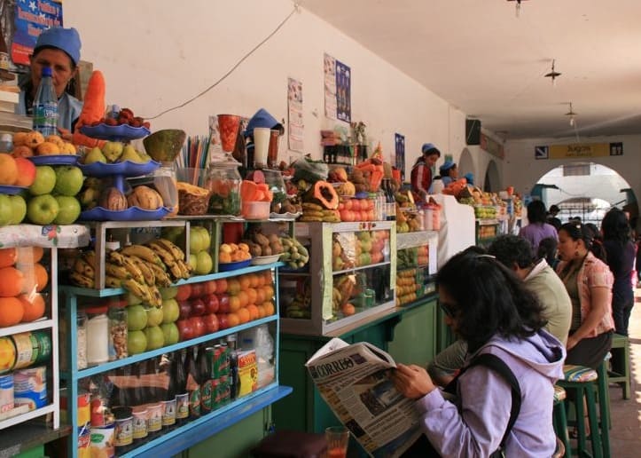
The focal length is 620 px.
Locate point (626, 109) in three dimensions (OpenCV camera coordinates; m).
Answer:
(6.14, -2.39, 12.43)

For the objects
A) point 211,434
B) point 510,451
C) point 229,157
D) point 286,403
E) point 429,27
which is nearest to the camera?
point 510,451

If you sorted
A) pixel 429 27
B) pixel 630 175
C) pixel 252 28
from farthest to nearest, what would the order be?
pixel 630 175 → pixel 429 27 → pixel 252 28

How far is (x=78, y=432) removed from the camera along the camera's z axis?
194 centimetres

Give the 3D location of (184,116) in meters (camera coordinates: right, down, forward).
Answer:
(-0.91, -0.75, 4.16)

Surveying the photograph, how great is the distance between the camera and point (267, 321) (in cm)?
287

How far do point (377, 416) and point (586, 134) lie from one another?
1589 centimetres

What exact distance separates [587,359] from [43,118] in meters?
3.50

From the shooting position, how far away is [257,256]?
279 centimetres

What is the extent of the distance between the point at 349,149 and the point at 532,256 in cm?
251

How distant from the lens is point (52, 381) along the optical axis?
182 cm

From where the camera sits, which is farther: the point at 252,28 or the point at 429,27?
the point at 429,27

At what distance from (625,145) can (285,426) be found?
51.3ft

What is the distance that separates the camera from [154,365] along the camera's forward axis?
2307mm

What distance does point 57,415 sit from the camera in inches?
72.1

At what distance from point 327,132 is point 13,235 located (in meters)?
4.51

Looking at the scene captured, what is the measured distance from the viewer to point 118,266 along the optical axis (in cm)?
196

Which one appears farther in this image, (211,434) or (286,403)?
(286,403)

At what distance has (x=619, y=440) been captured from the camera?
14.5ft

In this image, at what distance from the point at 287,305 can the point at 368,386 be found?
5.65ft

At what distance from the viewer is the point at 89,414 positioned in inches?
79.0

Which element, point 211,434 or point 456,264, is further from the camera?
point 211,434

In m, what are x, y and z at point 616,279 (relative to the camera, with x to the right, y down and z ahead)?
(2.66, 0.45, 5.57)
